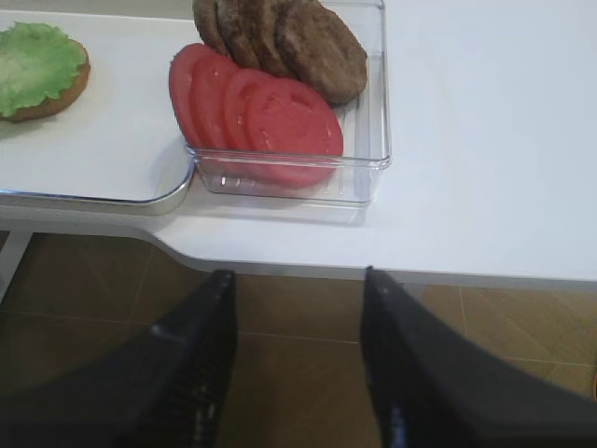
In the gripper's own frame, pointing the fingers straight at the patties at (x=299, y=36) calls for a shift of 0.001 meters to the right and 0.062 meters up.
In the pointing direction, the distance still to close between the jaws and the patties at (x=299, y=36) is 0.270 meters.
